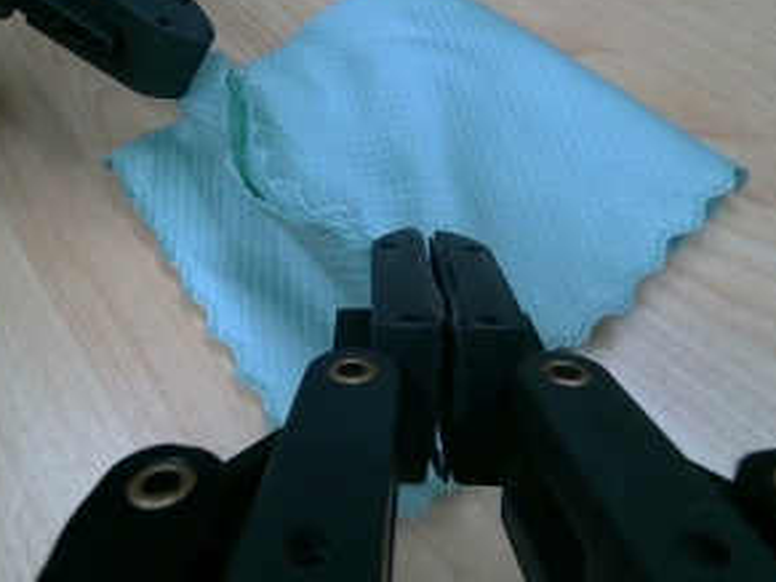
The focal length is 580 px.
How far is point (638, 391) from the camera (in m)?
0.125
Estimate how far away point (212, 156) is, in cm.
16.8
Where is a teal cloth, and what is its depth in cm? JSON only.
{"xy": [420, 121], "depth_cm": 15.2}
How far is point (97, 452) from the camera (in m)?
0.129
